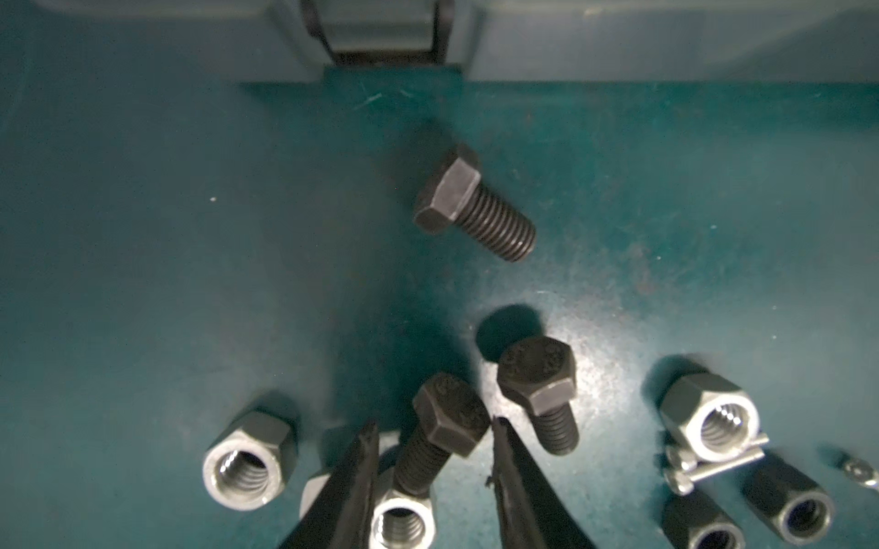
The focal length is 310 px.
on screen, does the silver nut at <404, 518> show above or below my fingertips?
Below
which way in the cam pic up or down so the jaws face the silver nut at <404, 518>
Down
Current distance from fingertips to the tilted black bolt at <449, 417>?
0.013 m
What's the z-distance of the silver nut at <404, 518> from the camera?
0.107 m
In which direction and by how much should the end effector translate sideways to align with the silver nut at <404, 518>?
Left: 0.010 m
